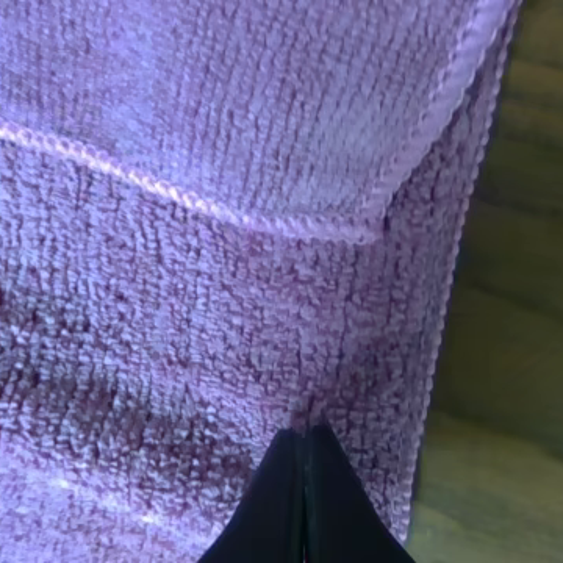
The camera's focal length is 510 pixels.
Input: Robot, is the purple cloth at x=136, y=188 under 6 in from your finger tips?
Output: yes
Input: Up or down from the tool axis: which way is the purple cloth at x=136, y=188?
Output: up
